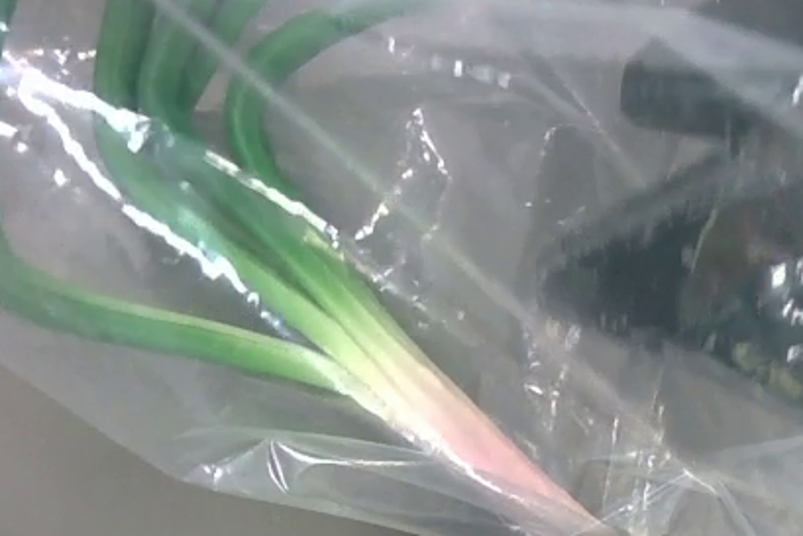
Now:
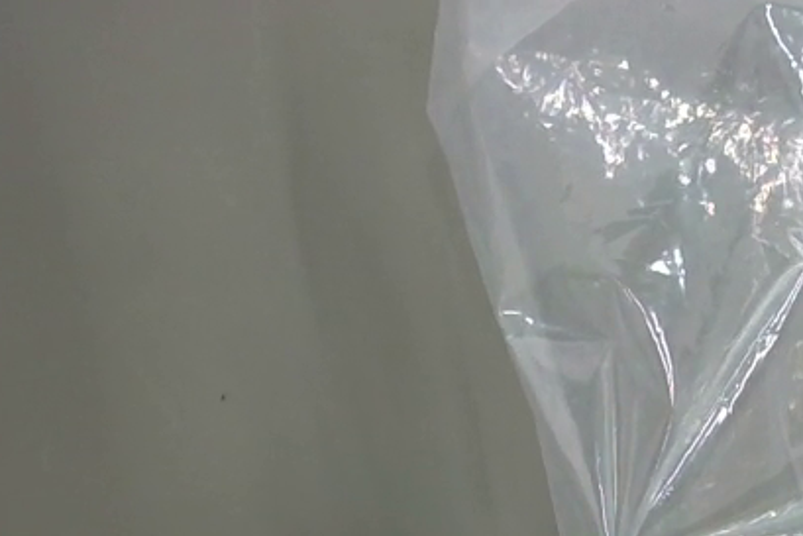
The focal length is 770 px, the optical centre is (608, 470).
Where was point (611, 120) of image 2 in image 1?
out of view
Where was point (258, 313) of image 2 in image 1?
out of view
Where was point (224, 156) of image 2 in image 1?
out of view
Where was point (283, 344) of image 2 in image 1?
out of view
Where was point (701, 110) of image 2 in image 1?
out of view
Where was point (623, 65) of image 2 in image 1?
out of view
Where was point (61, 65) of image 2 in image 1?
out of view
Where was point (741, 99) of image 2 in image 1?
out of view
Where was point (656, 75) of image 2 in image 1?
out of view
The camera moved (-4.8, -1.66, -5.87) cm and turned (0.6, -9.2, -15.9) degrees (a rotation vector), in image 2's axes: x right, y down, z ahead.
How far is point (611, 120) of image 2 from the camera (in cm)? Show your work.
In image 1: out of view, so can't triangulate
Estimated depth ≈ 20.3 cm
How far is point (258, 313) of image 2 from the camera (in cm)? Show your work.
In image 1: out of view, so can't triangulate
Estimated depth ≈ 19.4 cm
